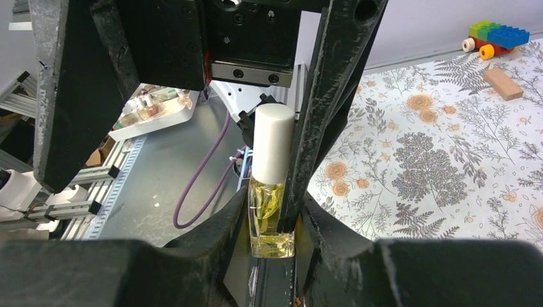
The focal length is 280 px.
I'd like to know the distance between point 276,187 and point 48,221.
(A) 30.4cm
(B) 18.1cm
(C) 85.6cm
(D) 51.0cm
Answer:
C
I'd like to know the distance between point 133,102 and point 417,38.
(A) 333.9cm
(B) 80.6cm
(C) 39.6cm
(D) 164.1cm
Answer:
B
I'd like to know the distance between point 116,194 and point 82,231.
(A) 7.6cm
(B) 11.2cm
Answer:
B
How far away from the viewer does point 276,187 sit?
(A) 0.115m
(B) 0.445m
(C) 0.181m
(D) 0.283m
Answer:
A
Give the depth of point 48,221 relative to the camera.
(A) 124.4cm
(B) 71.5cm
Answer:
B
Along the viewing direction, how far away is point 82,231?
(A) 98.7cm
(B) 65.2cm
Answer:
B
